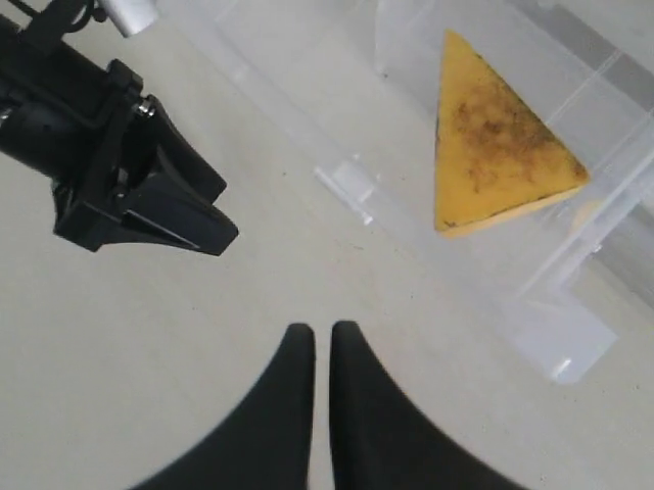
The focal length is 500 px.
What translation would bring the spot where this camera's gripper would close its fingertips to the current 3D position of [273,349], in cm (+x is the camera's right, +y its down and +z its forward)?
(-3.4, 5.2, 21.4)

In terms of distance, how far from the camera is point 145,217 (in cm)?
24.8

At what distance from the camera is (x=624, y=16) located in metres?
0.190

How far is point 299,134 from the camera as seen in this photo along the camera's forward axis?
0.368 meters

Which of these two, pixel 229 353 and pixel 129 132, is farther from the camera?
pixel 229 353

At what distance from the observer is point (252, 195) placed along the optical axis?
36.2 centimetres

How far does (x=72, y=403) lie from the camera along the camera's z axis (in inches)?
13.53

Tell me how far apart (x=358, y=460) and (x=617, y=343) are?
0.302m

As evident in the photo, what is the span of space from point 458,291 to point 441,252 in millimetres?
27

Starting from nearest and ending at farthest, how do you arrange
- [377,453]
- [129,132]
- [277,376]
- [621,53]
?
[377,453] < [277,376] < [621,53] < [129,132]

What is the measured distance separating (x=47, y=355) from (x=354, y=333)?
32.4 centimetres

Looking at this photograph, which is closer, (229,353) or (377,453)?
(377,453)

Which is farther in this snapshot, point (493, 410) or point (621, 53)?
point (493, 410)

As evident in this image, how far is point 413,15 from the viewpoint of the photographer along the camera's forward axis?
1.024 feet

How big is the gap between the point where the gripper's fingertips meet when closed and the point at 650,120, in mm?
180

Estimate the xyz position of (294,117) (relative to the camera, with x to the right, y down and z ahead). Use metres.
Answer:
(-0.023, -0.078, 0.371)

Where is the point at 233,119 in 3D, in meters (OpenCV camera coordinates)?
(-0.069, -0.077, 0.378)

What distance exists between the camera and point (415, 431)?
2.88 inches

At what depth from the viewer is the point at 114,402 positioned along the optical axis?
13.39 inches

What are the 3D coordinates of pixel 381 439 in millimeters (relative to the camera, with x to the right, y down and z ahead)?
(8, 30, 71)

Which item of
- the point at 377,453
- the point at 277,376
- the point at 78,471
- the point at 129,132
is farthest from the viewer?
the point at 78,471

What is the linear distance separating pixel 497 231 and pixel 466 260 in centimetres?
2.9

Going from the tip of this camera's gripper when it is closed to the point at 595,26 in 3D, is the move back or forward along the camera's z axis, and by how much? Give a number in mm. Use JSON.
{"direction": "forward", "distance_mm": 83}

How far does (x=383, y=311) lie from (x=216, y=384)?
12.1cm

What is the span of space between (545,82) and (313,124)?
0.164 metres

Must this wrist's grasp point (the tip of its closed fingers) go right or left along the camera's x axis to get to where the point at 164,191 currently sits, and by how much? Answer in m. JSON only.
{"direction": "left", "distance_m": 0.079}

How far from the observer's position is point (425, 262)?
336 mm
